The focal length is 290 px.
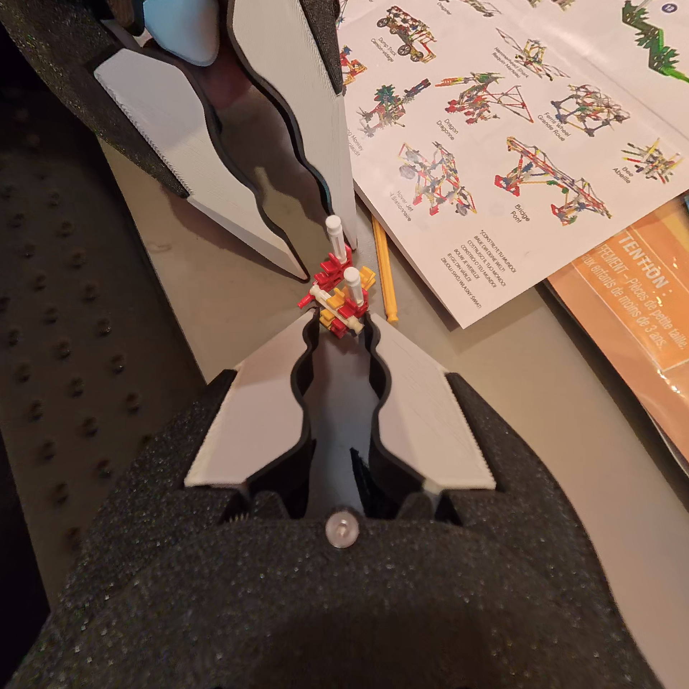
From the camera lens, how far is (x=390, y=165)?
0.153 m

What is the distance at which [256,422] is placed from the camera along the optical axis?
0.076m

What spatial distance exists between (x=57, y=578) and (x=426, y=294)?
0.217m

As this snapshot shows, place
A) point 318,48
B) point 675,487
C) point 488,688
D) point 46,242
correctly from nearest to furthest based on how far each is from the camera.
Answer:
point 488,688
point 318,48
point 675,487
point 46,242

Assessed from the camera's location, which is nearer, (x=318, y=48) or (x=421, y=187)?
(x=318, y=48)

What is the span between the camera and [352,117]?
0.525ft

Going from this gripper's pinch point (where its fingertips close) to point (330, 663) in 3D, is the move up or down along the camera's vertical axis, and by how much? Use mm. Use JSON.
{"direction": "down", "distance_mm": 57}

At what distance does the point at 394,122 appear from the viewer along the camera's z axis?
0.515 ft

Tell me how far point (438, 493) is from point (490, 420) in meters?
0.027

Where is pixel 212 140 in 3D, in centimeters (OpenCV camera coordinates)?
(-5.0, -7.6, 10.8)

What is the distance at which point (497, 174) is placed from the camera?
0.144m

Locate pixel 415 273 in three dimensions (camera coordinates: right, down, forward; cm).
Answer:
(3.9, -3.9, 15.7)

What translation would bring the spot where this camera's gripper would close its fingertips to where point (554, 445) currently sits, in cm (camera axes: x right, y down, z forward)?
(9.8, 6.2, -1.7)

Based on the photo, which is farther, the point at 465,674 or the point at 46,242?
the point at 46,242

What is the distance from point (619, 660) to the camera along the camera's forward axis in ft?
0.134

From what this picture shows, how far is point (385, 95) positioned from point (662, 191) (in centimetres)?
14.2

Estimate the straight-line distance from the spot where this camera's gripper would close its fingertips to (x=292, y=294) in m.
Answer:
0.034

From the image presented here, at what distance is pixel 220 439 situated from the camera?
72mm

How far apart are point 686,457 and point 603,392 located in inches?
1.35

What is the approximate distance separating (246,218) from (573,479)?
0.188 metres

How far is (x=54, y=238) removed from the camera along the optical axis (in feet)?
0.525

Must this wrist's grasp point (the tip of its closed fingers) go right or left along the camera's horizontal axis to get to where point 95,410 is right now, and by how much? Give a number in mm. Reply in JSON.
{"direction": "left", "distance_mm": 121}

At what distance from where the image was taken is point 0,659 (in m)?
0.163

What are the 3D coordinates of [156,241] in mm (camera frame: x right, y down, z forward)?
(-115, -63, 177)

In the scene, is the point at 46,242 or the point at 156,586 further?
the point at 46,242

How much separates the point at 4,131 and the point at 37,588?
10.63 inches

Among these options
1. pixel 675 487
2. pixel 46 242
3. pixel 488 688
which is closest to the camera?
pixel 488 688
